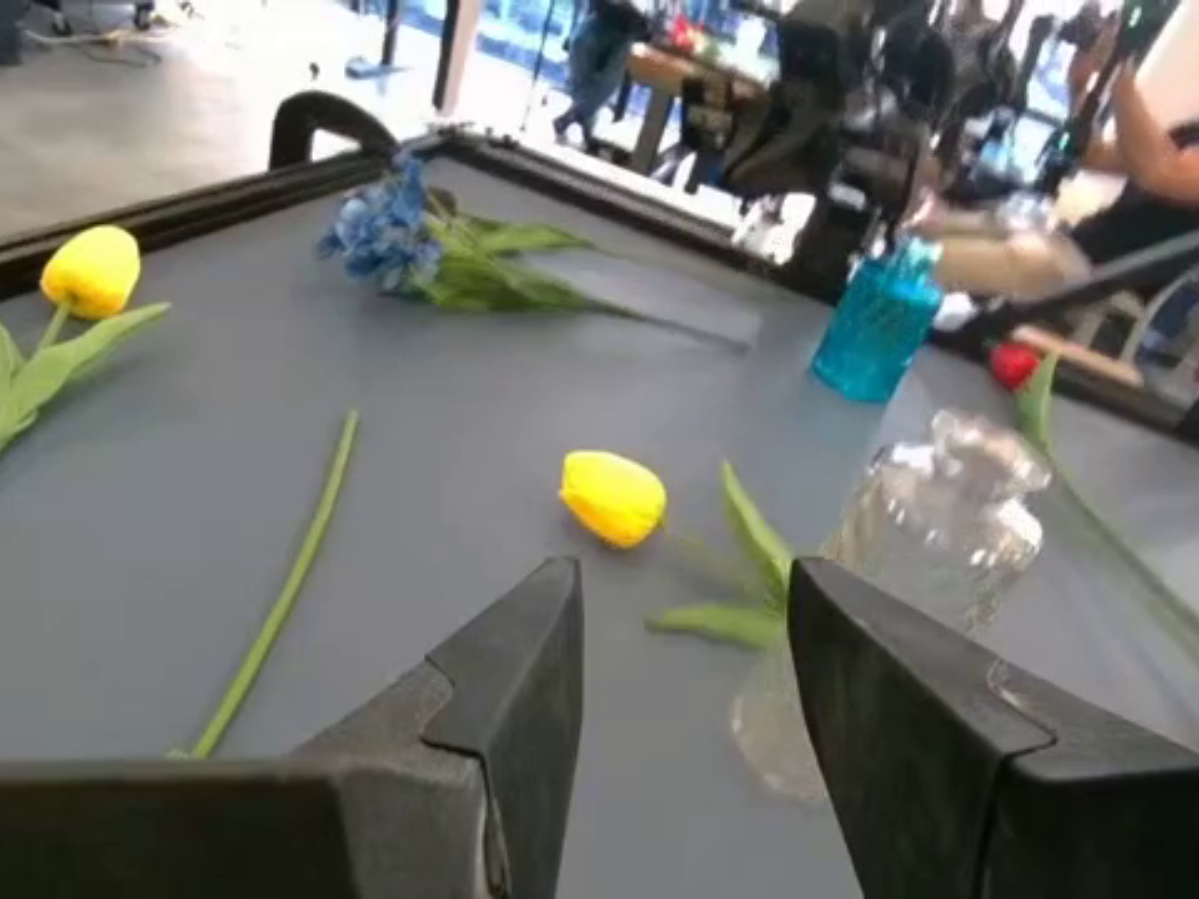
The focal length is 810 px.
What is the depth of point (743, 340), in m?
0.589
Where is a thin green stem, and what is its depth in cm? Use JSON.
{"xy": [63, 308], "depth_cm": 35.6}
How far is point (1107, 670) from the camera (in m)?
0.387
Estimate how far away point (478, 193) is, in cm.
68.4
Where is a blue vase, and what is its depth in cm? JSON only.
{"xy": [890, 300], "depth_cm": 53.5}
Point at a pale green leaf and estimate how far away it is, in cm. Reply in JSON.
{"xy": [750, 628], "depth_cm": 33.3}
